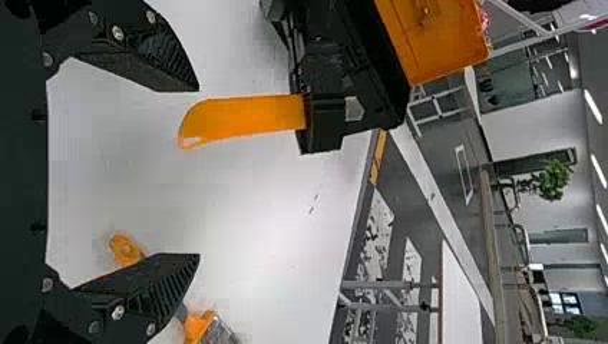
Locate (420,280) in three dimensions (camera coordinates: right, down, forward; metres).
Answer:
(1.103, 1.081, 3.056)

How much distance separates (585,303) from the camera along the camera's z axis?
9.618m

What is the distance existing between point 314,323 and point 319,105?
412 millimetres

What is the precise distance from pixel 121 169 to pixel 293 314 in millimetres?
326

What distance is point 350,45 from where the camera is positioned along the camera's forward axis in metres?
0.565

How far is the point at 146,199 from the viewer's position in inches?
13.43

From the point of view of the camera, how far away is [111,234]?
12.02 inches

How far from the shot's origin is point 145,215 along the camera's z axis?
0.336 m

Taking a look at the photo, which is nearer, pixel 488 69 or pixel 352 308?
pixel 352 308

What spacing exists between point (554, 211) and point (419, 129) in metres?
7.410

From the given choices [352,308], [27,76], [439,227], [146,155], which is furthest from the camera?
[439,227]

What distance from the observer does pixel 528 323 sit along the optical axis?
7357mm

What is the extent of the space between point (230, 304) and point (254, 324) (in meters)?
0.052

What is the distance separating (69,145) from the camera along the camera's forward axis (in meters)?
0.292

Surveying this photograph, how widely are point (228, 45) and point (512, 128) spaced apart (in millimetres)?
9526

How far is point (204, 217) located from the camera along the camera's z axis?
0.395 metres

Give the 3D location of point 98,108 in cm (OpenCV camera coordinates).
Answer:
(-21.8, -6.5, 32.0)

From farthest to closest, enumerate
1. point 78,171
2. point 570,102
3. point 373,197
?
point 570,102
point 373,197
point 78,171

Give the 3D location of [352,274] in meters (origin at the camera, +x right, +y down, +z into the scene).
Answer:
(0.287, 0.692, 2.069)

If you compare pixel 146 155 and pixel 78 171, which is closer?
pixel 78 171

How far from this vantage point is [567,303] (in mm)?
9925

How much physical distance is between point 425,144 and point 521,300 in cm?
552.9

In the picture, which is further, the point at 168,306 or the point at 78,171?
the point at 78,171
